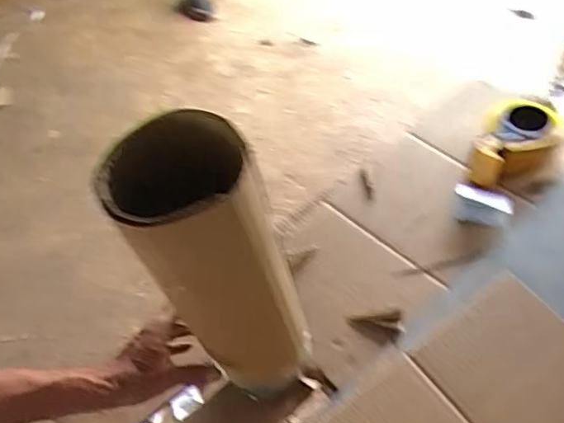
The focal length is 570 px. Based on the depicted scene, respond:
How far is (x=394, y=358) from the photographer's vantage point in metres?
0.734

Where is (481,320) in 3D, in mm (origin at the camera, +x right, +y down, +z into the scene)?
(263, 143, 750)

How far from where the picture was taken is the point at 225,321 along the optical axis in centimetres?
56.8

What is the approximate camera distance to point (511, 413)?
67.2cm

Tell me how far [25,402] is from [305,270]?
422 mm

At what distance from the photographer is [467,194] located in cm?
86.5

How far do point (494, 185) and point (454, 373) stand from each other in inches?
12.69

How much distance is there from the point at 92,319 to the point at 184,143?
1299 millimetres

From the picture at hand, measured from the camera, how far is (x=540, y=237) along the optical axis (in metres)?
0.826

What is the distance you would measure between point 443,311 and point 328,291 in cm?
15.8

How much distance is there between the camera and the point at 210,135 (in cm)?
49.8

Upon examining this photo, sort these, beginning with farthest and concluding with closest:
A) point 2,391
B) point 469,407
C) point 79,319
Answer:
1. point 79,319
2. point 469,407
3. point 2,391

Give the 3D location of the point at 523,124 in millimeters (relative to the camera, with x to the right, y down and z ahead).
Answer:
(383, -138, 904)

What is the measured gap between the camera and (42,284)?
1818 mm

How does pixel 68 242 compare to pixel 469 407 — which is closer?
pixel 469 407

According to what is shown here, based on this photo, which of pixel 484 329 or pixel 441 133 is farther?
pixel 441 133

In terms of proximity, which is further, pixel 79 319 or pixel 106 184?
pixel 79 319

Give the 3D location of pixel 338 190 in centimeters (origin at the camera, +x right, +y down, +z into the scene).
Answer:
(9.0, -3.4, 91.4)

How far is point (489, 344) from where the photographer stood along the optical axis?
0.730 meters

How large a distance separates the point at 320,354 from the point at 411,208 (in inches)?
10.56

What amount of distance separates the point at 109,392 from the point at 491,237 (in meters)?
0.565

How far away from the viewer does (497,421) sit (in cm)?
66.8

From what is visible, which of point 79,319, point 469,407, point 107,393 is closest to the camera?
point 107,393
